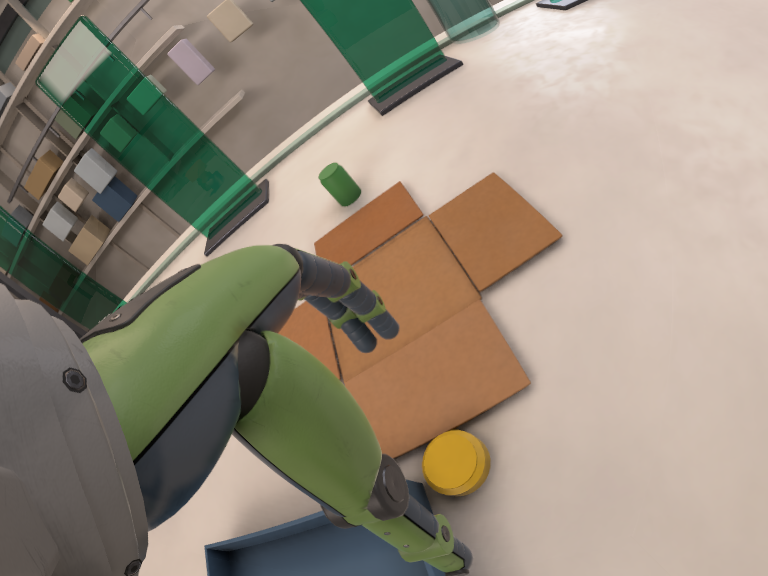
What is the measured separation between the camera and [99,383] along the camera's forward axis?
0.142 feet

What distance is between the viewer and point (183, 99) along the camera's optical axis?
191.2 cm

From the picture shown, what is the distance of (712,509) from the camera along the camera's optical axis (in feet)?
0.39

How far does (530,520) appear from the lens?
17.8 centimetres

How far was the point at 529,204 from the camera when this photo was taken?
30.7 cm

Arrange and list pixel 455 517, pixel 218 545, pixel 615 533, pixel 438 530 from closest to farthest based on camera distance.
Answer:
pixel 438 530
pixel 615 533
pixel 455 517
pixel 218 545

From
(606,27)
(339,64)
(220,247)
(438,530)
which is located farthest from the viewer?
(339,64)

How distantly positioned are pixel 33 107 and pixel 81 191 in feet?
2.43

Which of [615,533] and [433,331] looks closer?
[615,533]

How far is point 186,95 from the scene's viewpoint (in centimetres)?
190.2

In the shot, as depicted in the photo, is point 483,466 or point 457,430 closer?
point 483,466

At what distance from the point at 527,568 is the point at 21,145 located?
330.6cm

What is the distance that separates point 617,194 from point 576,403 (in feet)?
0.60

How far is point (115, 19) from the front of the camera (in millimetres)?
1389

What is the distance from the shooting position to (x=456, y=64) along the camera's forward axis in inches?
22.04

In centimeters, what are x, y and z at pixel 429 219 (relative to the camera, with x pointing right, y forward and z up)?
(4.7, 37.5, 7.1)

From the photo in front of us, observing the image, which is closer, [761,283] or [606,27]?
[761,283]

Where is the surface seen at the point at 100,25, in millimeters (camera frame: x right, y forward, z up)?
(-1762, 1368, 1631)

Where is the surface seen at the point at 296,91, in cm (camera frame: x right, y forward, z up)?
(-57.2, 211.6, 128.3)

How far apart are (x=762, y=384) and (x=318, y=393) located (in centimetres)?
25.3

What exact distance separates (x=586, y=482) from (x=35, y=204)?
3313 mm

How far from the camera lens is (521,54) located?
48.4 centimetres

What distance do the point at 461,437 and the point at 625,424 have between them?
10.5cm
